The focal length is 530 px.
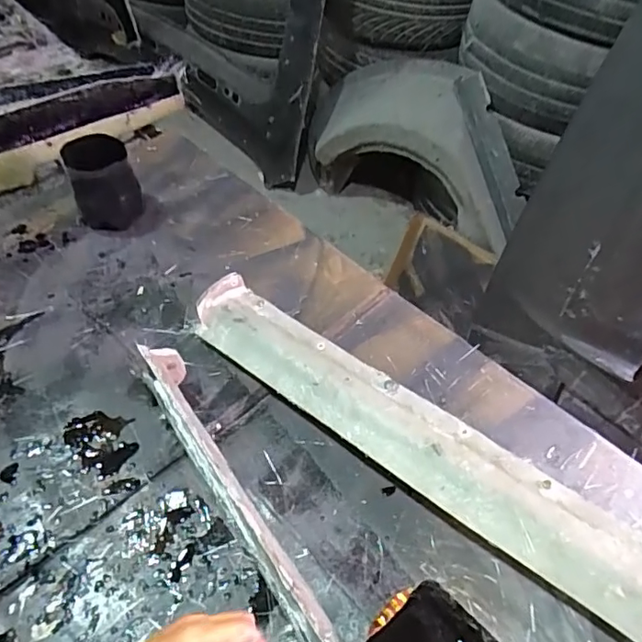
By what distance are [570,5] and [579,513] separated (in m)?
1.234

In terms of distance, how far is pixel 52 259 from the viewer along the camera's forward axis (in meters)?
0.832

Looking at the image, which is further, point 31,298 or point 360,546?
point 31,298

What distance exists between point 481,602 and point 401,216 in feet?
5.196

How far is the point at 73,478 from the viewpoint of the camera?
616 millimetres

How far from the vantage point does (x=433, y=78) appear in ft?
5.296

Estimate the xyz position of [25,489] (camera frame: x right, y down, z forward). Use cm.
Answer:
(-33.0, 18.8, 59.9)

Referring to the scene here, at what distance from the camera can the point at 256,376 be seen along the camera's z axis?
69.1 centimetres

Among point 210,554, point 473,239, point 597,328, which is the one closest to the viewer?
point 210,554

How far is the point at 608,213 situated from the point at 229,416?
2.687 feet

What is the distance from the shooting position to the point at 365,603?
548mm

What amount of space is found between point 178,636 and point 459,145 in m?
1.471

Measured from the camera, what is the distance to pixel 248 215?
3.006 feet

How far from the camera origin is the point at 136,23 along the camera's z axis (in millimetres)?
2171

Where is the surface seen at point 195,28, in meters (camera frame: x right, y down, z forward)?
(-0.539, -1.253, 2.272)

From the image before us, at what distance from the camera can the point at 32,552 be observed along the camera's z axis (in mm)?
562

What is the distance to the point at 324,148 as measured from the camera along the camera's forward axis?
5.766 ft

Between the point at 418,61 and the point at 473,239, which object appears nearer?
the point at 473,239

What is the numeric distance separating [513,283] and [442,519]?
2.420 ft

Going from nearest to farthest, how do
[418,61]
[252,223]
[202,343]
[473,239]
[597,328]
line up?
1. [202,343]
2. [252,223]
3. [597,328]
4. [473,239]
5. [418,61]

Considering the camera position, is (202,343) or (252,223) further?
(252,223)

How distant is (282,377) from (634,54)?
85.6 centimetres

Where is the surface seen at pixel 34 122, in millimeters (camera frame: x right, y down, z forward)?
(-494, -342, 919)
